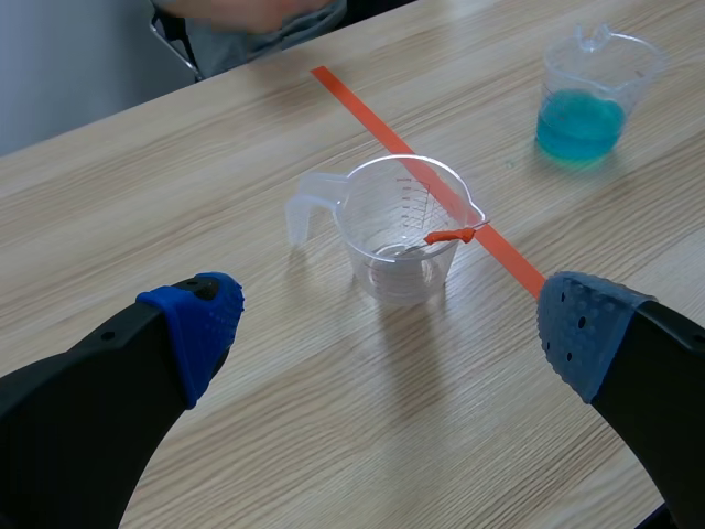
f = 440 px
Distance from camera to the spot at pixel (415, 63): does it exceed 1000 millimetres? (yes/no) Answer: No
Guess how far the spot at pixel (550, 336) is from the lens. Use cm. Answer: 11.3 centimetres
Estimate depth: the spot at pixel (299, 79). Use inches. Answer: 20.3 inches
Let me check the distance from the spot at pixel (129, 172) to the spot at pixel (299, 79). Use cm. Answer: 22.1 centimetres
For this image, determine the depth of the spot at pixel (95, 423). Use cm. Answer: 7.2 centimetres
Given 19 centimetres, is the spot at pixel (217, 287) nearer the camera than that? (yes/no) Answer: Yes
